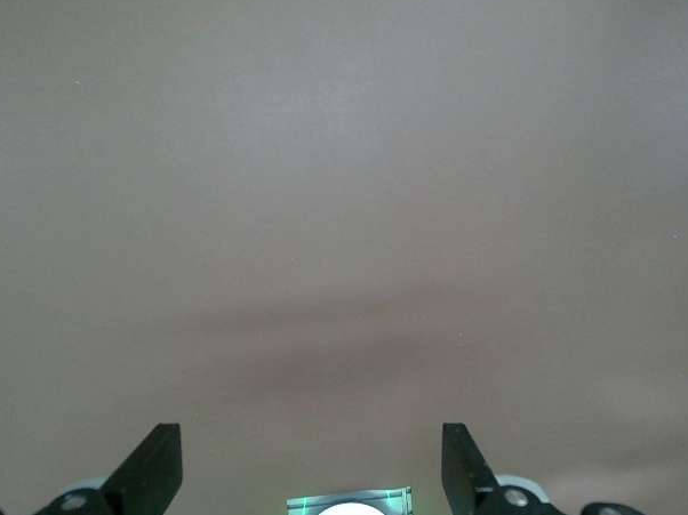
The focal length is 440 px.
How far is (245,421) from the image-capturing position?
653mm

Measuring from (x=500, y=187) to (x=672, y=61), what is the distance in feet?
0.928

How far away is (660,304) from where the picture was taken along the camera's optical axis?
657mm

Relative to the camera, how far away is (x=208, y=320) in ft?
2.050

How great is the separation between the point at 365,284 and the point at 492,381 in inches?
9.69

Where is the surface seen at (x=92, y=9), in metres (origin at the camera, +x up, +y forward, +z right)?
(0.310, 0.551, -0.315)

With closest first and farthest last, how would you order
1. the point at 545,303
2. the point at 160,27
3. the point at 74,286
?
the point at 160,27
the point at 74,286
the point at 545,303

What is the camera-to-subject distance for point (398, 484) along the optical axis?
683mm

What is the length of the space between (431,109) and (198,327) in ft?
1.446

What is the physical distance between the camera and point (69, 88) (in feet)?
1.851

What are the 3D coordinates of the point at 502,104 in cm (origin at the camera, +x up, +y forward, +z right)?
(20.6, 59.7, 21.3)

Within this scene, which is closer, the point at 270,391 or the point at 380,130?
the point at 380,130

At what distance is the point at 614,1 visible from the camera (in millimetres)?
583

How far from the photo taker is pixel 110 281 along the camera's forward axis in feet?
1.995

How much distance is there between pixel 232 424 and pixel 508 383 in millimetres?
418

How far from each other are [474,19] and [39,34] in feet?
1.817

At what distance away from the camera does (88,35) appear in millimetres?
555

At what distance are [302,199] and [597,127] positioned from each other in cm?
41.7

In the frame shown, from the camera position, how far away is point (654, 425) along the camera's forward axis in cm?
69.1

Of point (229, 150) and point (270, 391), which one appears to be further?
point (270, 391)

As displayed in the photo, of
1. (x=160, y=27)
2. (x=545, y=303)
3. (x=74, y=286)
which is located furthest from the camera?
(x=545, y=303)

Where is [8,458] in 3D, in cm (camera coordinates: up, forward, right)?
(-29.8, 64.2, -49.6)
